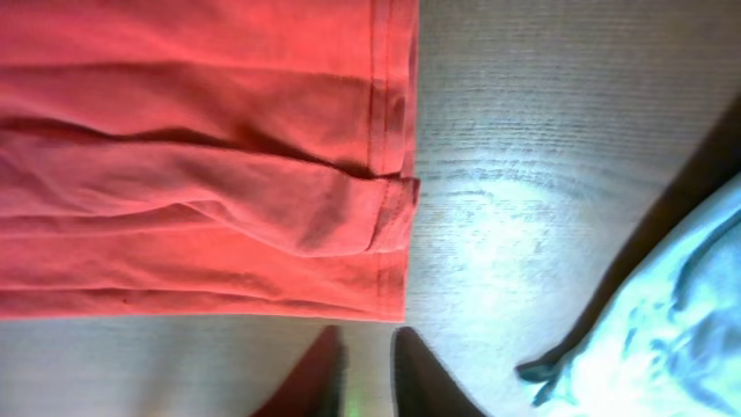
Measured left/right from the fingertips, the orange-red T-shirt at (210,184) sits 2.6 in left.
Along the tool axis, the orange-red T-shirt sits beyond the tool tip by 2.8 in.
In the wrist camera image, the vertical offset of the orange-red T-shirt from the gripper's pointing line is 0.6 in up.
